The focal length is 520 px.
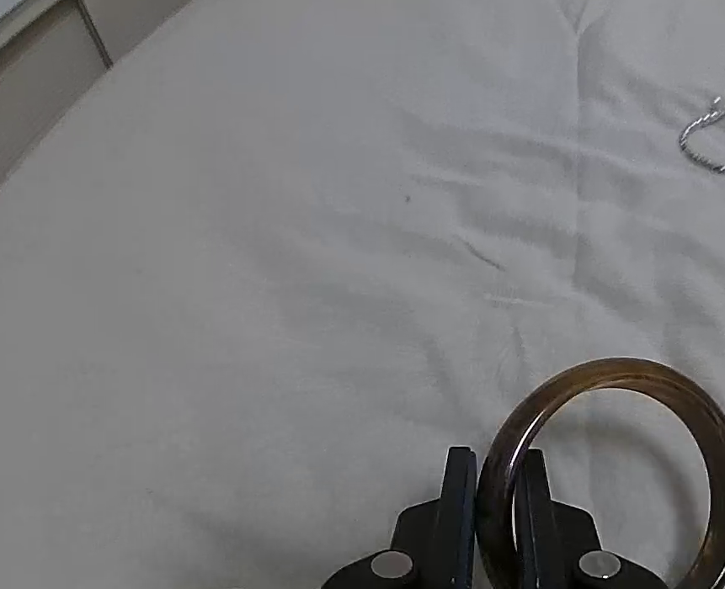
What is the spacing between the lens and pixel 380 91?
307 millimetres

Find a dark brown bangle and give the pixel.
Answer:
(659,379)

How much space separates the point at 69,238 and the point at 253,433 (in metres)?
0.230

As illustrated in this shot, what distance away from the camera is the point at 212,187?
292 mm

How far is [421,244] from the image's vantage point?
0.713 ft

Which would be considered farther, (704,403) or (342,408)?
(342,408)

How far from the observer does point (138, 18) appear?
1153 millimetres

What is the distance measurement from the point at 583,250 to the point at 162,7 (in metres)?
1.451

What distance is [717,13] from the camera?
0.990 feet

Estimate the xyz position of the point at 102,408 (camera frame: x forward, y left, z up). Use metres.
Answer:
(0.216, 0.123, -0.048)

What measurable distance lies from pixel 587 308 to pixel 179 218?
221 mm

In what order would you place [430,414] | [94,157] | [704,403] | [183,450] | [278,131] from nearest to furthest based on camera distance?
1. [704,403]
2. [430,414]
3. [183,450]
4. [278,131]
5. [94,157]

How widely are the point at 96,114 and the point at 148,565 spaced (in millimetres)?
452

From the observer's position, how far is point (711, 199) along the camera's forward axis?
190 mm

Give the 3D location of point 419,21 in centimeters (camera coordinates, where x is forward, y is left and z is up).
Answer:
(36.7, -3.4, 21.4)

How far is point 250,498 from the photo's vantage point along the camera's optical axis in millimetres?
170

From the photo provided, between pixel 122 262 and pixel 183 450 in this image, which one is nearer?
pixel 183 450

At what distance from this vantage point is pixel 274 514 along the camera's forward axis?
0.164m
